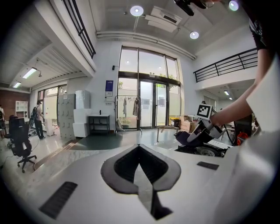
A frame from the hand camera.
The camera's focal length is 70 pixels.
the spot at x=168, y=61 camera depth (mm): 3204
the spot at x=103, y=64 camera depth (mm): 2275
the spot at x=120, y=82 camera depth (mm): 2741
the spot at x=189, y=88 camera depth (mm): 3227
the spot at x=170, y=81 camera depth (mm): 3206
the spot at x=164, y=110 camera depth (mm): 3278
